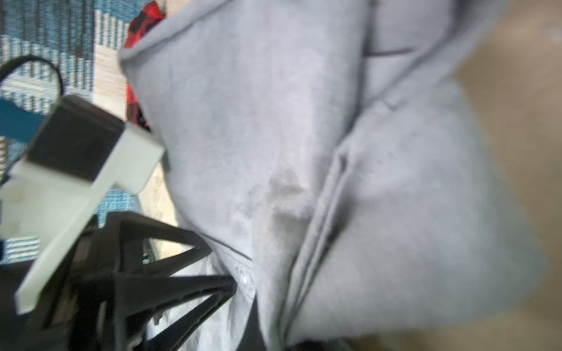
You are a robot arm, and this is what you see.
The point at column 69, row 298 — depth? In inches, please. Reply in plain English.
Roughly 3.8 inches from the viewpoint.
Does the point at column 263, row 320 appear deeper in the image than the point at column 102, row 26?
no
Compare the depth of the point at column 201, row 248 and the point at column 213, row 102. Which is farther? Reply in plain English.
The point at column 201, row 248, I'd say.
